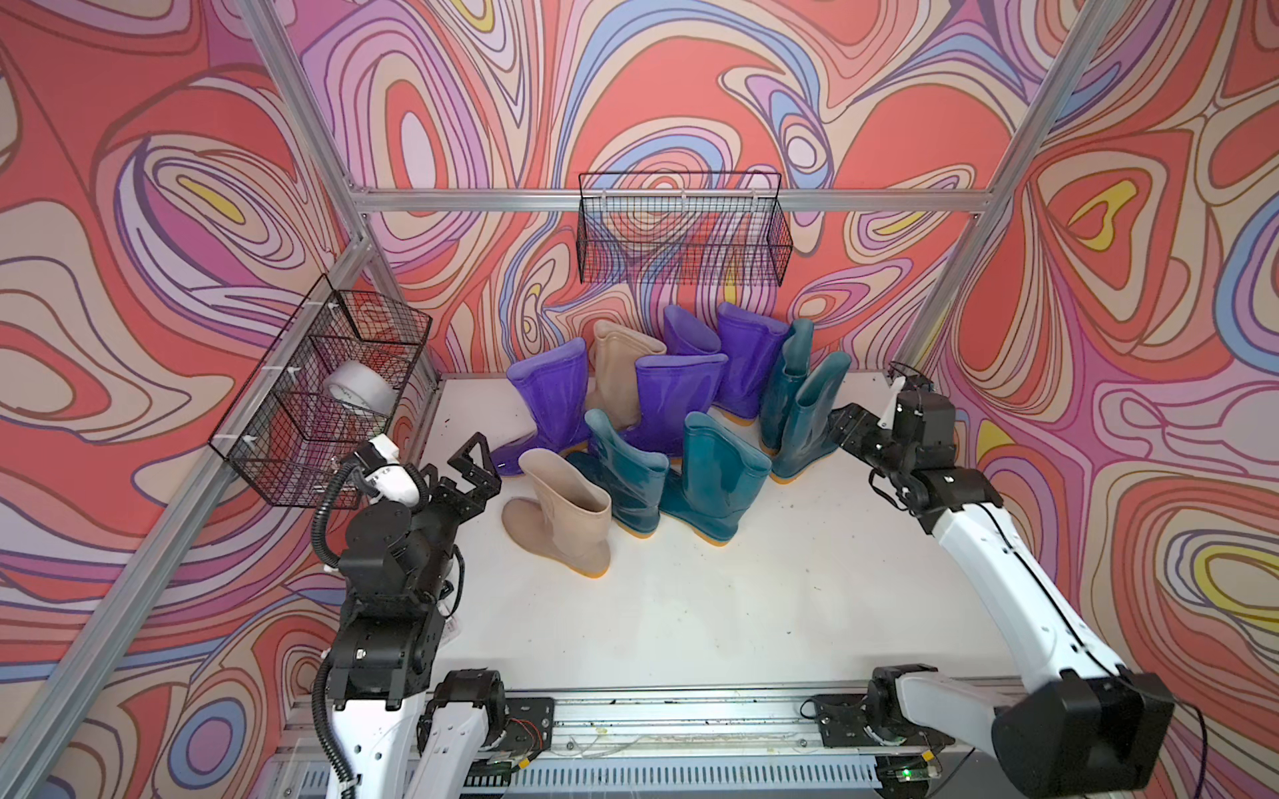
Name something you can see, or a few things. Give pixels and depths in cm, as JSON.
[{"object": "back thin purple rain boot", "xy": [685, 332], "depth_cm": 98.2}]
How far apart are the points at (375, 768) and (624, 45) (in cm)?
95.8
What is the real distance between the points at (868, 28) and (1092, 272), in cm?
49.8
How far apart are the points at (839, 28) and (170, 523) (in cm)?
112.6
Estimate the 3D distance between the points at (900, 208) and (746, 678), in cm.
91.6
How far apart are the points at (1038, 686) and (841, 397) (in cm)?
59.8
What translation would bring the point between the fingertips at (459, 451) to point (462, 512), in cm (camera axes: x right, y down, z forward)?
3.1, 6.7, -7.1
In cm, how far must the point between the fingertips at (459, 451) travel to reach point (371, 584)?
23.1
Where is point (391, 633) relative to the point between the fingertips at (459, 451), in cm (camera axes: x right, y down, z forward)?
1.2, 15.4, -19.6
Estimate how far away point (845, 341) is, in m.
1.205
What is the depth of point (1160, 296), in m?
0.627
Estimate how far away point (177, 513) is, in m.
0.569
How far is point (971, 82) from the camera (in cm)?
79.2
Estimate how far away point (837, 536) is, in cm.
95.1
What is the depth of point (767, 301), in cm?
111.9
